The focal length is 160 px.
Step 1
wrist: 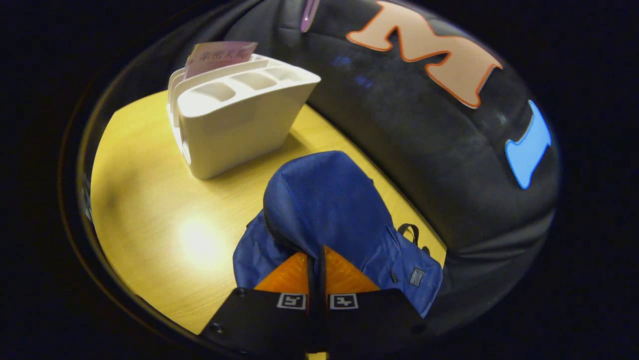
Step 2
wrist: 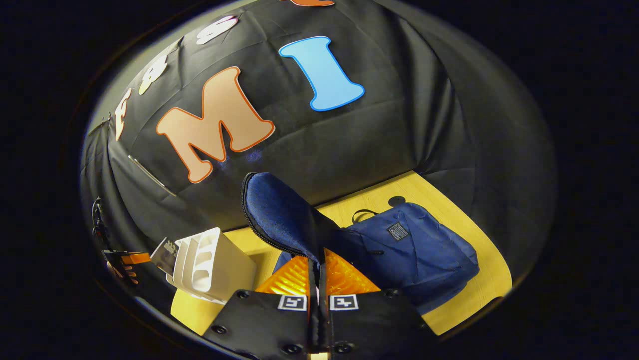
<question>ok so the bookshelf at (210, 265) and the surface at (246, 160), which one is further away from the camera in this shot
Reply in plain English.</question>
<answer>That's the surface at (246, 160).</answer>
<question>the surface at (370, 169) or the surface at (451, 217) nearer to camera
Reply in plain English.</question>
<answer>The closer one is the surface at (451, 217).</answer>
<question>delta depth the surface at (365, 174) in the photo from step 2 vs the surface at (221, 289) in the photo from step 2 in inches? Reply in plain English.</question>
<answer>About 10 inches.</answer>
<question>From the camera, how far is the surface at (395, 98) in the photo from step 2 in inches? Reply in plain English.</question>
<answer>About 14 inches.</answer>
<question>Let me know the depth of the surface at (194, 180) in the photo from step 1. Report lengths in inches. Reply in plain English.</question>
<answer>Approximately 9 inches.</answer>
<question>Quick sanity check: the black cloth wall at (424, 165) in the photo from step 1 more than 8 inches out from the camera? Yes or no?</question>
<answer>Yes</answer>
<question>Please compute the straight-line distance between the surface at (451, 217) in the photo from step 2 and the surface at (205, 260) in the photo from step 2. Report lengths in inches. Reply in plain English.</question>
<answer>The distance is about 26 inches.</answer>
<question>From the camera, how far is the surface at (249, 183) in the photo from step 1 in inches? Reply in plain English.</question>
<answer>Close to 11 inches.</answer>
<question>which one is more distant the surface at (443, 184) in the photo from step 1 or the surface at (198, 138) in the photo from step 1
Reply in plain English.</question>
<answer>The surface at (443, 184) in the photo from step 1 is more distant.</answer>
